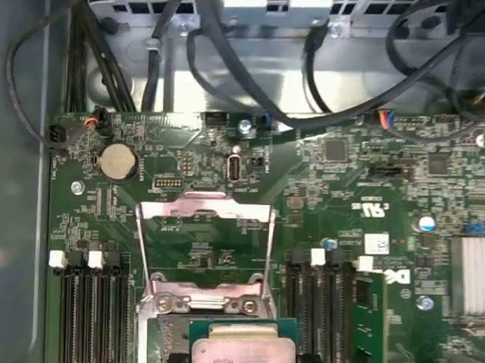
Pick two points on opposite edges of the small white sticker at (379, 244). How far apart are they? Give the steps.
Real size ~ 1.3 cm
Opposite edges: (365, 244), (388, 244)
Size in pixels = 388 - 365 = 23 px
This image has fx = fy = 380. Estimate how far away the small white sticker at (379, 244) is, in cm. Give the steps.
Distance from the camera = focal length * real size / size in pixels = 380 * 1.3 / 23 = 21.5 cm
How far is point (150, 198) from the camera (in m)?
0.213
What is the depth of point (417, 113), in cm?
21.4
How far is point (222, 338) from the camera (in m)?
0.155
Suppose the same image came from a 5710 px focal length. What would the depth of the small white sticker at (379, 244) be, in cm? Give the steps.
Distance from the camera = focal length * real size / size in pixels = 5710 * 1.3 / 23 = 322.7 cm
